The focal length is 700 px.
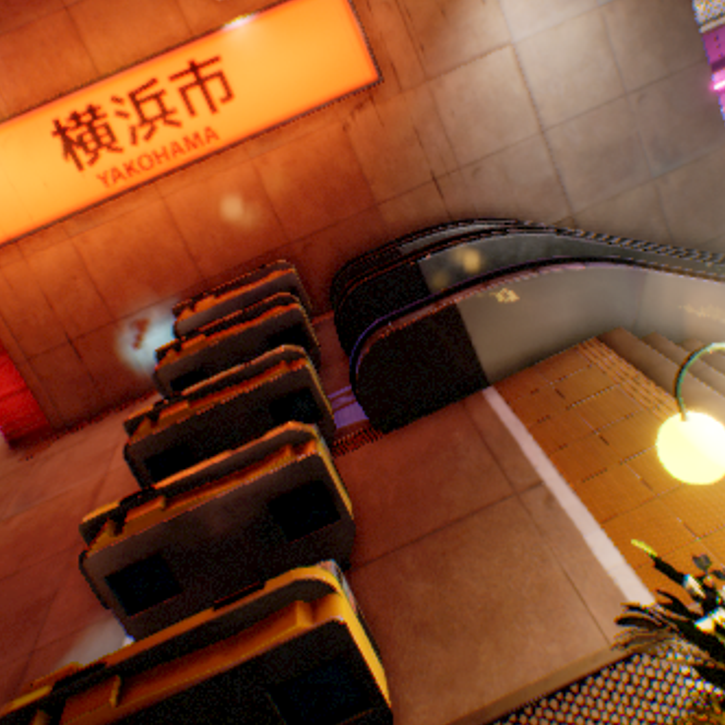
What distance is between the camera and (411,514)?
625cm

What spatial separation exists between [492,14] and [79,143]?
656 cm

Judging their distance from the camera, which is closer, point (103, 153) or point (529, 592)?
point (529, 592)

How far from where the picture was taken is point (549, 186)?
11.3m

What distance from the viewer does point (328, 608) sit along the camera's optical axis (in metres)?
4.08

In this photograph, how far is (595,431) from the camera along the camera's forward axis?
6.15m

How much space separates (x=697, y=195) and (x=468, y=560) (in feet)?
29.6

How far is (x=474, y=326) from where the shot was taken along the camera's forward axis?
23.7 feet

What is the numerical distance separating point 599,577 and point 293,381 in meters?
3.47

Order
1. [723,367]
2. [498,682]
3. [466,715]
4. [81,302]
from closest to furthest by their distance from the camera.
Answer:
[466,715]
[498,682]
[723,367]
[81,302]

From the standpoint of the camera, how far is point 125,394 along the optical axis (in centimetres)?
1168

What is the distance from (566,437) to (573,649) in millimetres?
2054

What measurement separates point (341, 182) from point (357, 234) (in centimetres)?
90

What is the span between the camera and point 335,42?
9789 millimetres

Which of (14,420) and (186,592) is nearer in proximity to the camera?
(186,592)

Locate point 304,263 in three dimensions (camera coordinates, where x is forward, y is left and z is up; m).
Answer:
(11.23, 0.94, 1.66)

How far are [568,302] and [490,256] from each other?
6.44ft

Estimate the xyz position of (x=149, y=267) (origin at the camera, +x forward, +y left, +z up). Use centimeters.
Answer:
(1093, 335, 155)

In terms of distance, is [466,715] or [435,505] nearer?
[466,715]

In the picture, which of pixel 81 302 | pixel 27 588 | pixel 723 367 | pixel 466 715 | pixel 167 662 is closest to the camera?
pixel 466 715

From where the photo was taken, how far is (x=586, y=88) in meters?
10.7

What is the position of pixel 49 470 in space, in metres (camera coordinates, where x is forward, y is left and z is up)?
(10.53, 4.50, -1.46)

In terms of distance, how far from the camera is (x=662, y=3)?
33.9ft
